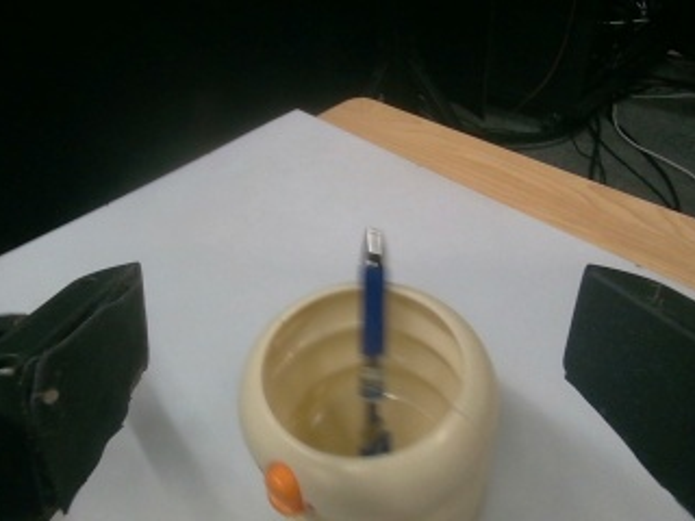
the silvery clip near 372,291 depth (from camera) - 20.0 cm
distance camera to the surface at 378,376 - 20.6 cm
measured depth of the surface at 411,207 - 40.8 cm
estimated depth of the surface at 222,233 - 41.3 cm
